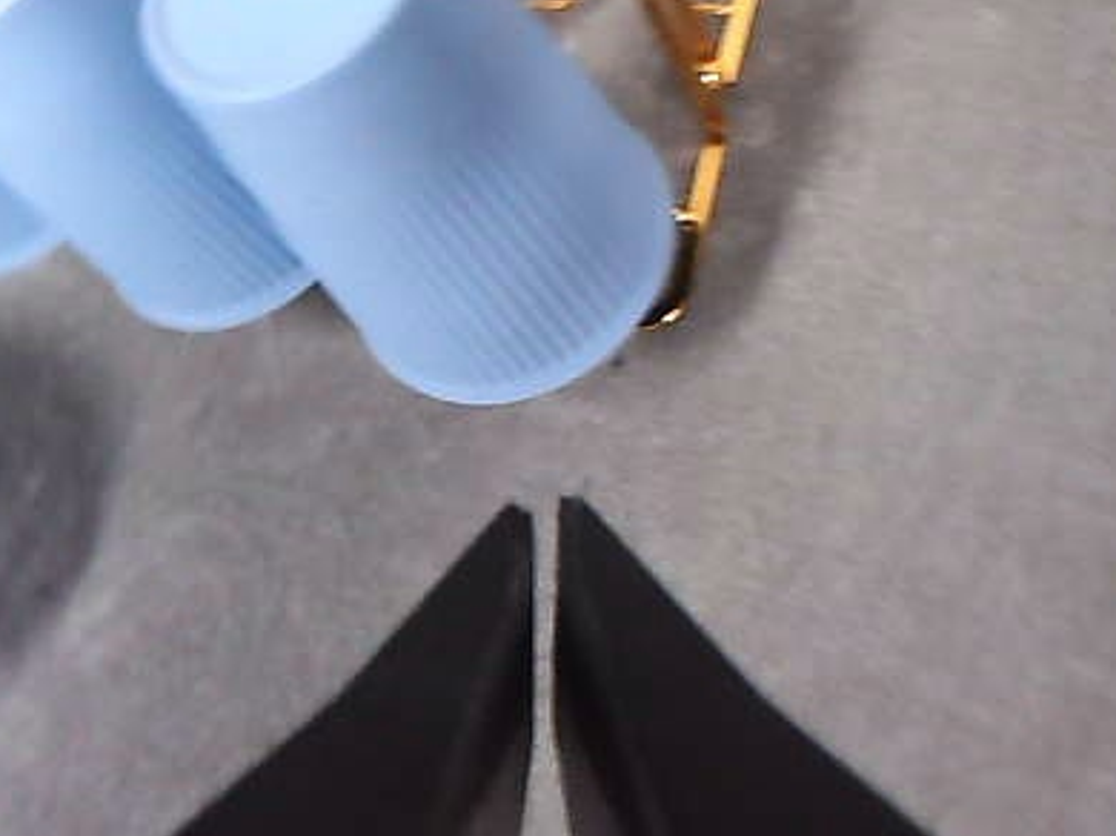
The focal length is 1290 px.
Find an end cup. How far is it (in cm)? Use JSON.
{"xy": [404, 127], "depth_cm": 22.3}
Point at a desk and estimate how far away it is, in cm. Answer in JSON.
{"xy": [1088, 299], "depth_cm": 29.7}
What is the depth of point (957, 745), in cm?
27.0
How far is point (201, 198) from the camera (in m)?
0.29
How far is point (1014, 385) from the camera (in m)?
0.29
